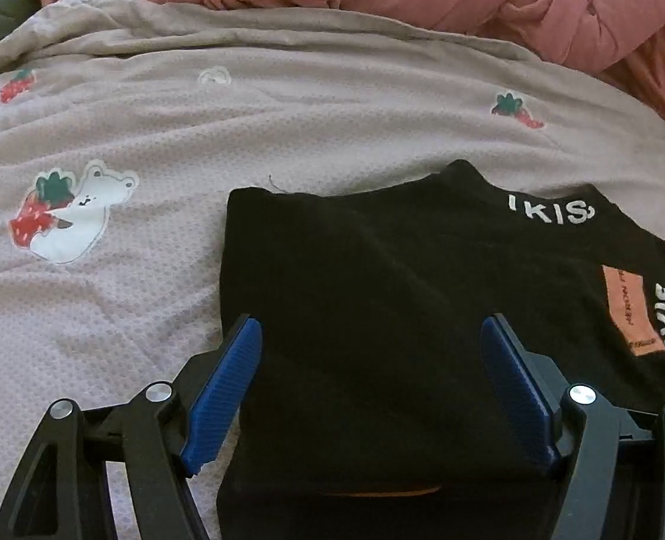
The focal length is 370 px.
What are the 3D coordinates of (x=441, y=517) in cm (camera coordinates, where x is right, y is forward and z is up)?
(3.9, 11.6, -10.0)

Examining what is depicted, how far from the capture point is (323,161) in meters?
0.244

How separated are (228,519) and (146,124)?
26.8 cm

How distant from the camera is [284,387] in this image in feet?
0.461

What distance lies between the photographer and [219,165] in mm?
231

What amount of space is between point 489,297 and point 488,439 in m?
0.083

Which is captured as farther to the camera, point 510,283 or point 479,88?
point 479,88

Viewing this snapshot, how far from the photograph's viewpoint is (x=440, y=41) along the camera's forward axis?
14.35 inches

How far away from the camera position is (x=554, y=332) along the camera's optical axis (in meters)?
0.173

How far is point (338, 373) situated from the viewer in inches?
5.68

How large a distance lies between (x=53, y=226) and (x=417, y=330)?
8.90 inches

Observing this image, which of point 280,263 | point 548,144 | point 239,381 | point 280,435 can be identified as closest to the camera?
point 239,381

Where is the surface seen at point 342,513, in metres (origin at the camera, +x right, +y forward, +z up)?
(0.001, 0.116, -0.092)

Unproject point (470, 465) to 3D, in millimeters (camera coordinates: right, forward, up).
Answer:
(50, 118, -76)

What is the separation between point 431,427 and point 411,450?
13 millimetres

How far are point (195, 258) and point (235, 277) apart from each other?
33 millimetres

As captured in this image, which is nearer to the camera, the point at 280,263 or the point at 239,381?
the point at 239,381

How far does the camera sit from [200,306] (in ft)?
0.568

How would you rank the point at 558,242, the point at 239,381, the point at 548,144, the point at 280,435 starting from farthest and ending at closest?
the point at 548,144 > the point at 558,242 > the point at 280,435 > the point at 239,381

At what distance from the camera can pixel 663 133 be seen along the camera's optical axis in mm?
354

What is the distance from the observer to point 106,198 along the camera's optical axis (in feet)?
0.672

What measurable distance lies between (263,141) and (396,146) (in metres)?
0.099

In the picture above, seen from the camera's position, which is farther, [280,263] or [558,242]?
[558,242]
